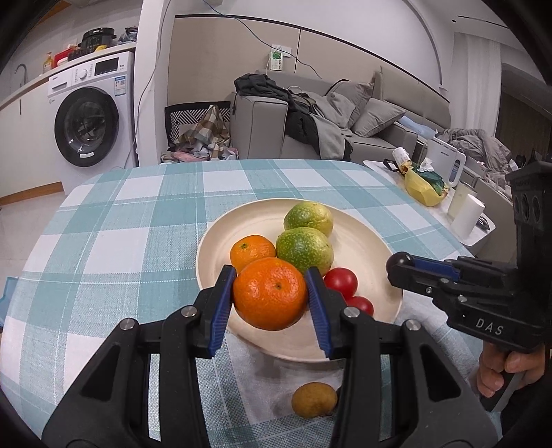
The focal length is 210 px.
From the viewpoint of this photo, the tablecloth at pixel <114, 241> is 235 mm away.
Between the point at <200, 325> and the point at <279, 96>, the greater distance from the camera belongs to the point at <279, 96>.
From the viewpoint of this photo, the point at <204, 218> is 303 mm away.
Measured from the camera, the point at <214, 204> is 334 mm away.
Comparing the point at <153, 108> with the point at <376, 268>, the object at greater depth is the point at <153, 108>.
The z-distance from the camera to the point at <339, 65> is 1584 mm.
